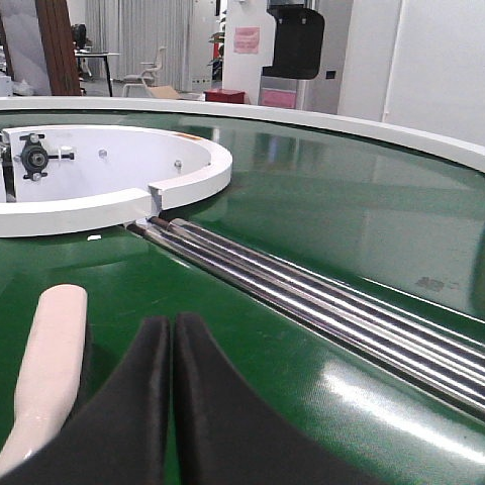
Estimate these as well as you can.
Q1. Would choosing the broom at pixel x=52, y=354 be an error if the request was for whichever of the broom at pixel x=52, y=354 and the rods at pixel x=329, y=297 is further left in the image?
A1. no

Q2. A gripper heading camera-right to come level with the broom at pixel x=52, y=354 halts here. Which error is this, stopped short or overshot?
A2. overshot

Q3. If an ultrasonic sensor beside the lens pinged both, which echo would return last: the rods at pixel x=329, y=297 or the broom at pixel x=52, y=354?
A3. the rods

